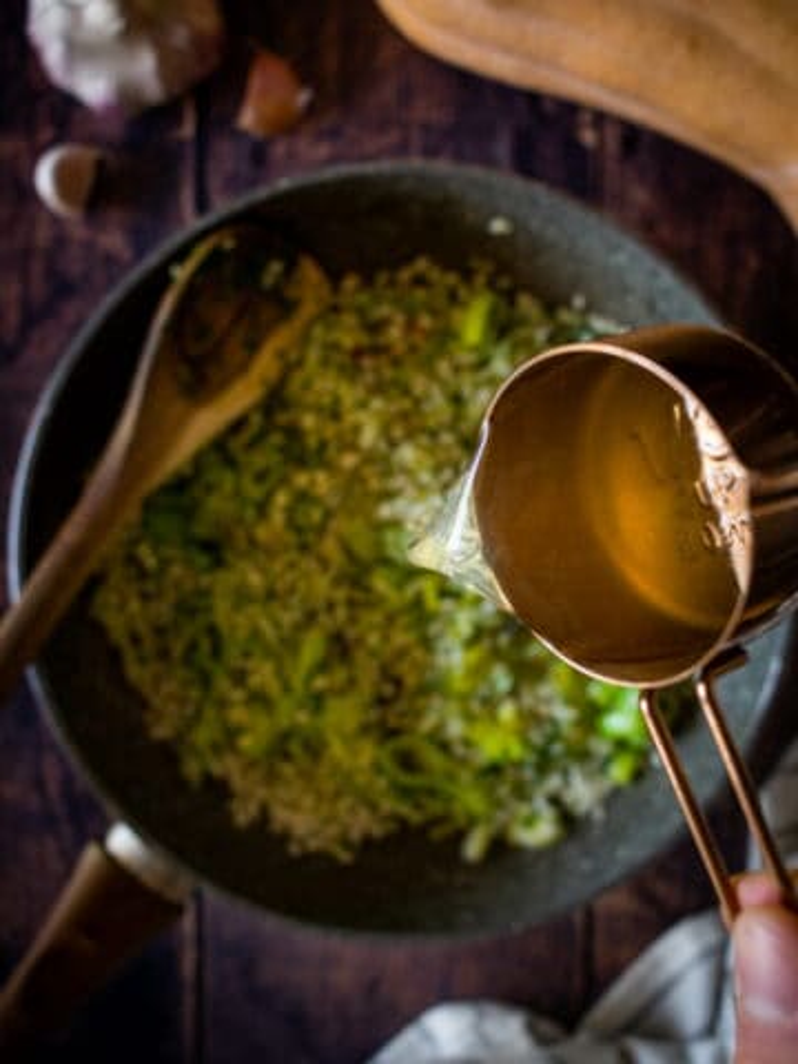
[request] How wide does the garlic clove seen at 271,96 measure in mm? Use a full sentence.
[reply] The width of the garlic clove seen at 271,96 is 23 millimeters.
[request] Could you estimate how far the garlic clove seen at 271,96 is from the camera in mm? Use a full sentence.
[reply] The camera sees the garlic clove seen at 271,96 at a depth of 791 millimeters.
